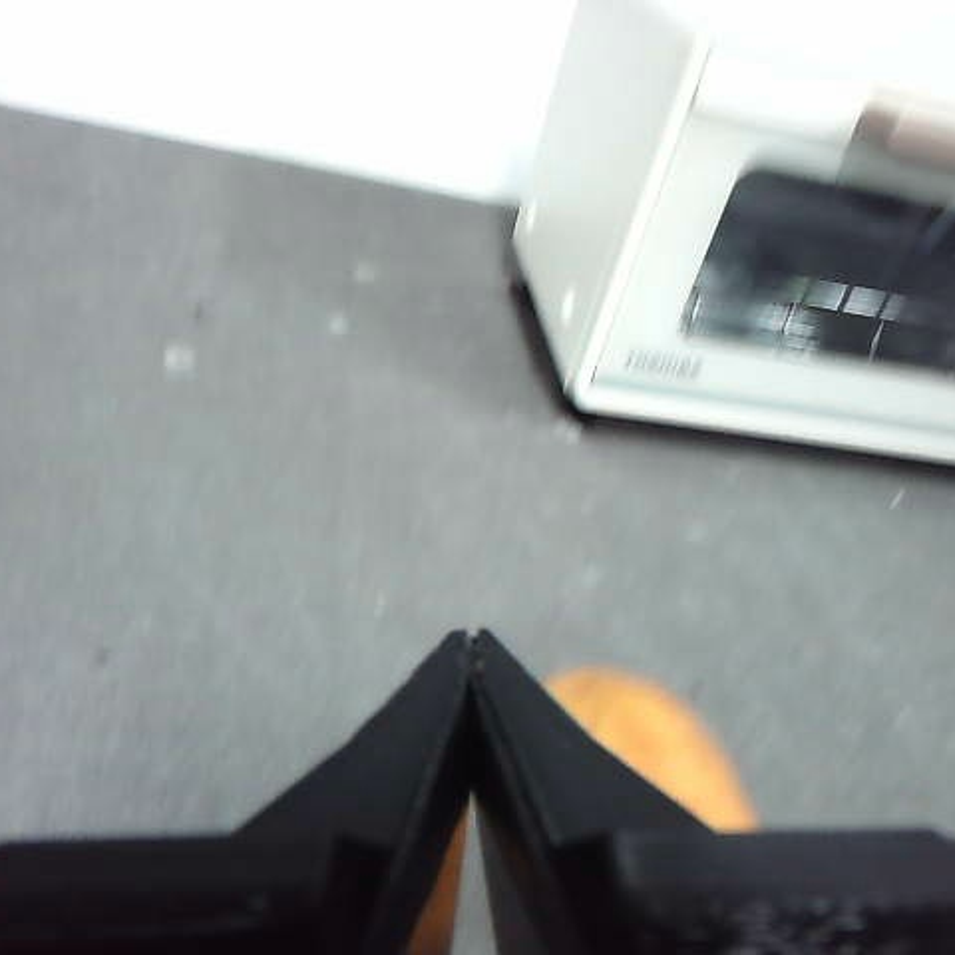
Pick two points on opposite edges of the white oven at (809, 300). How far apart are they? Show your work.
Actual size: about 18.9 cm
Edge pixels: (790, 437), (842, 65)
Size in the image = sqrt((842 - 790)^2 + (437 - 65)^2) = 376 px
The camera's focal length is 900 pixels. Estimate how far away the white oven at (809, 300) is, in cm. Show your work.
Distance from the camera = focal length * actual size / size in the image = 900 * 18.9 / 376 = 45.2 cm
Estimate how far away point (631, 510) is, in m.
0.445
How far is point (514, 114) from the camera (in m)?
0.739
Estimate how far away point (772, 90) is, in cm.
37.3
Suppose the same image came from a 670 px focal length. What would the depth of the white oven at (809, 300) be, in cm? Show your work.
Distance from the camera = focal length * actual size / size in the image = 670 * 18.9 / 376 = 33.7 cm
